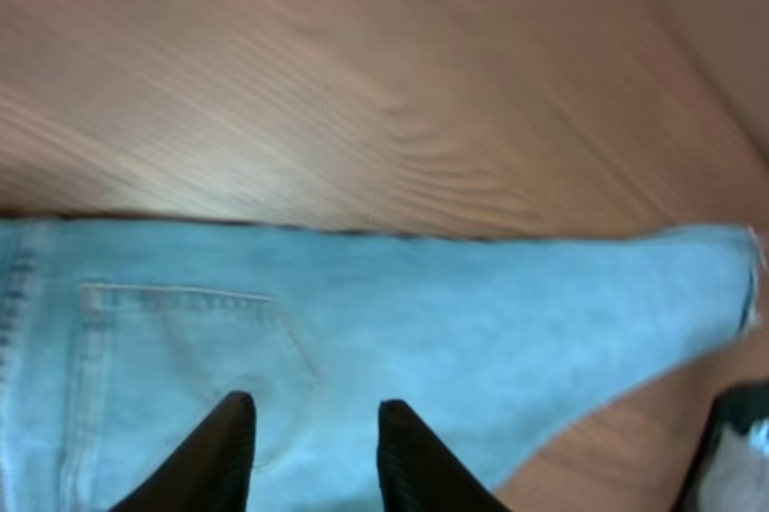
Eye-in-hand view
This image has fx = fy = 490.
1. From the wrist camera's view, if the gripper slides left, is it moving away from or toward the stitched back pocket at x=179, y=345?
toward
2. After a horizontal flip of this photo, the stitched back pocket would be on which side of the gripper: left or right?
right
